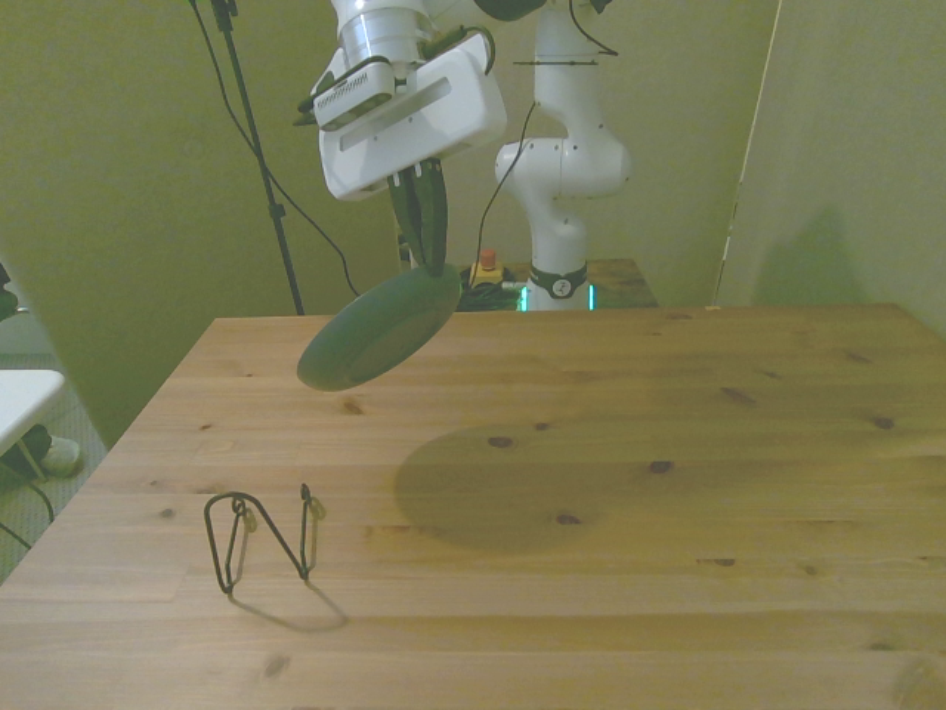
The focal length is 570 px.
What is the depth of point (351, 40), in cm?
49.6
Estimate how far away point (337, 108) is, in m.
0.538
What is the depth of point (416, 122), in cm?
50.0
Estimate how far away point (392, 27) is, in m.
0.487
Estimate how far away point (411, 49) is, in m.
0.493
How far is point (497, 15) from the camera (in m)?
0.542
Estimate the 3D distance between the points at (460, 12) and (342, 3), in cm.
11.2
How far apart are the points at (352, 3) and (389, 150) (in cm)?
12.2
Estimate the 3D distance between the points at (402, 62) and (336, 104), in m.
0.082
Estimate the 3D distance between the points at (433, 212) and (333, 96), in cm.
14.6
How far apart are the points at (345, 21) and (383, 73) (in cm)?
5.6
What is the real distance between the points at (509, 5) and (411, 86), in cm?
12.6
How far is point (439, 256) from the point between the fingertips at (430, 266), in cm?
1.3
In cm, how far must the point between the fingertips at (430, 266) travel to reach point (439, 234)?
3.1
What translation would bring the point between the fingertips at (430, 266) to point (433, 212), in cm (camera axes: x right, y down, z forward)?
0.4, -4.8, -1.5
